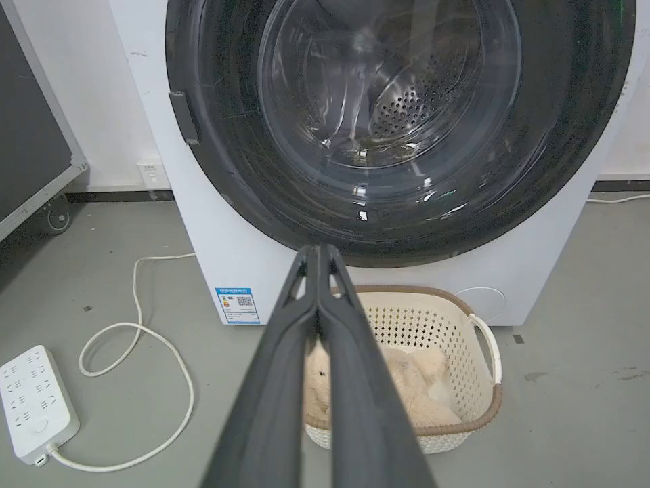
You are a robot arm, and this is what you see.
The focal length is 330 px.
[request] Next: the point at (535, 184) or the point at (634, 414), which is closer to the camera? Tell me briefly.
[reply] The point at (535, 184) is in front.
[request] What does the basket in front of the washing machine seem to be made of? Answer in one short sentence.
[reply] It seems to be made of plastic.
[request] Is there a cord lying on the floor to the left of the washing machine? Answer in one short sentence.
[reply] Yes, a white cord lies on the floor there.
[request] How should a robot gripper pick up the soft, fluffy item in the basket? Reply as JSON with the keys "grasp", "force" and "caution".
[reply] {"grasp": "pinch a raised fold of the fabric from above", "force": "gentle but firm enough to stop it slipping", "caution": "avoid catching the basket's rim or handle while lifting"}
